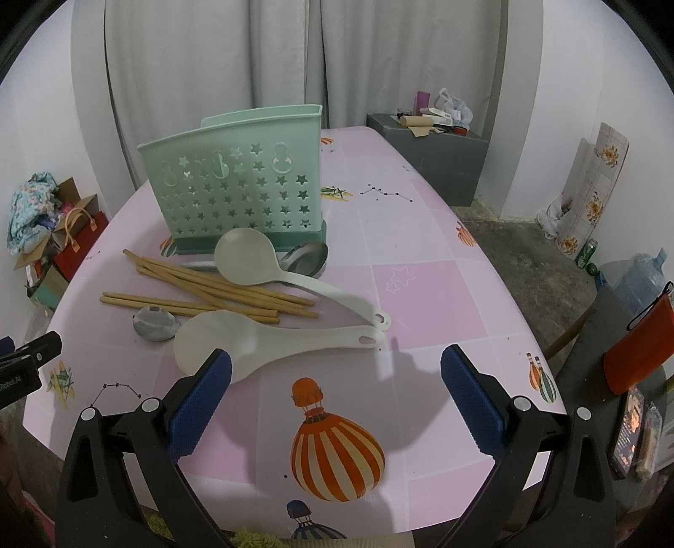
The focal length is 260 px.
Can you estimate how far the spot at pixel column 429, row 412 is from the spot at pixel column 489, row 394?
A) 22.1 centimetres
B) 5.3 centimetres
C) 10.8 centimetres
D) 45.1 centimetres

C) 10.8 centimetres

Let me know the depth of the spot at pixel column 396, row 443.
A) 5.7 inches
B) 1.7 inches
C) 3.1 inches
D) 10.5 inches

A) 5.7 inches

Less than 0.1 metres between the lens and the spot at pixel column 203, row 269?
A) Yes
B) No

B) No

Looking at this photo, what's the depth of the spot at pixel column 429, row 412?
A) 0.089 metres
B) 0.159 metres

B) 0.159 metres

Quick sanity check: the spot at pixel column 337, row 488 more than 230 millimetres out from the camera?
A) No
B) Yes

A) No

